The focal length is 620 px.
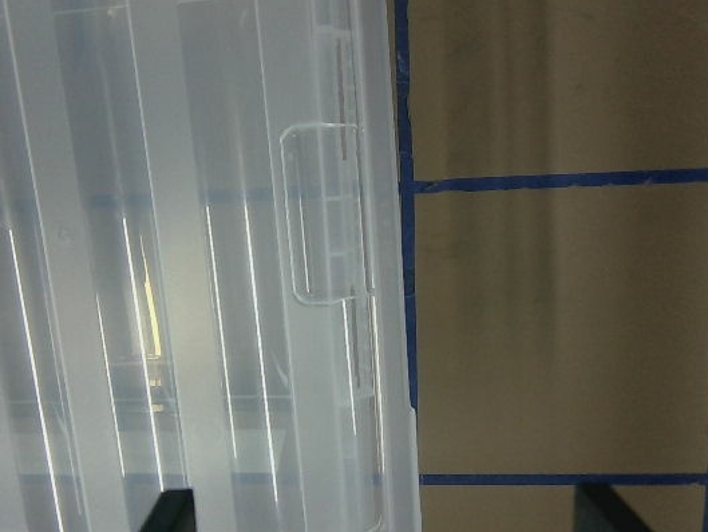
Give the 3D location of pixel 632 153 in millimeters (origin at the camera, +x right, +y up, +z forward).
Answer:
(202, 82, 460)

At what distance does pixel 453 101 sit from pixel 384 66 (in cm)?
18.5

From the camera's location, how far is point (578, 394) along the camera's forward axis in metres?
0.50

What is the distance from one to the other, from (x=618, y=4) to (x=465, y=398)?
1.017 ft

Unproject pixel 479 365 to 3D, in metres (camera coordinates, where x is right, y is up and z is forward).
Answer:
(0.100, -0.079, 0.496)

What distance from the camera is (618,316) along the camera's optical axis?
48.3cm

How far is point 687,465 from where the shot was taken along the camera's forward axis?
50.2 centimetres

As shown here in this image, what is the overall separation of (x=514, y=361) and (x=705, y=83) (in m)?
0.24

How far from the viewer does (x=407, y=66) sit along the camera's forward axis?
457mm

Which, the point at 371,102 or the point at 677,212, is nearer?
the point at 371,102

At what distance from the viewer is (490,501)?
517mm

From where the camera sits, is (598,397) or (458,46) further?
(598,397)

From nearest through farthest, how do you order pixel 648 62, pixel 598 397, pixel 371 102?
pixel 371 102 < pixel 648 62 < pixel 598 397

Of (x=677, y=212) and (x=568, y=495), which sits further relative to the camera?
(x=568, y=495)

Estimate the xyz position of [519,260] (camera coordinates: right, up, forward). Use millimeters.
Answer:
(126, 4, 479)

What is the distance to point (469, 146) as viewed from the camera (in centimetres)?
46.5

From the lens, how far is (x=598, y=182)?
0.47m

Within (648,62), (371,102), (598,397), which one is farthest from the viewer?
(598,397)

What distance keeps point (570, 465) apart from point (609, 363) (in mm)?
90

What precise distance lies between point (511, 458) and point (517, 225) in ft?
0.62

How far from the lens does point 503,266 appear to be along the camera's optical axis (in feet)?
1.57

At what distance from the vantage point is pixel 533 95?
1.498 ft

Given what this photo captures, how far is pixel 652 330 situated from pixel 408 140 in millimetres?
237
